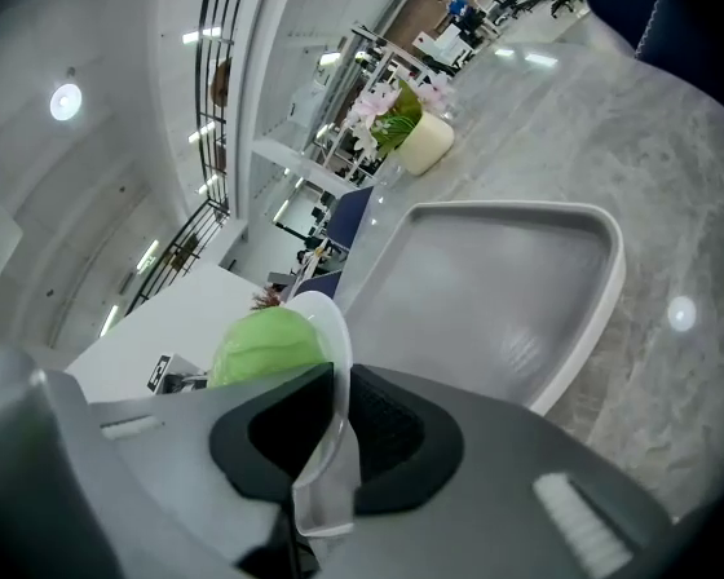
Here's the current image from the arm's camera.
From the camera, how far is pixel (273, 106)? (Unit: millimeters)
The estimated depth of pixel (273, 106) from the camera is 2220 mm.
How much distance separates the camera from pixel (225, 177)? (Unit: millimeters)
Relative to the camera, pixel (225, 177) sits at a depth of 3337 mm.
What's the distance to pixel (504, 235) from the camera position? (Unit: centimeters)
Measured from the camera, pixel (504, 235) is 14.1 cm away.
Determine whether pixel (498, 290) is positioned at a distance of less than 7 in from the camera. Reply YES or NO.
YES.
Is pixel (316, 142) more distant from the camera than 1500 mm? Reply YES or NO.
YES.
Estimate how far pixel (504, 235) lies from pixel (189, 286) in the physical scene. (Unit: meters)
Pixel (504, 235) lies at a distance from pixel (189, 286) of about 3.327 m.
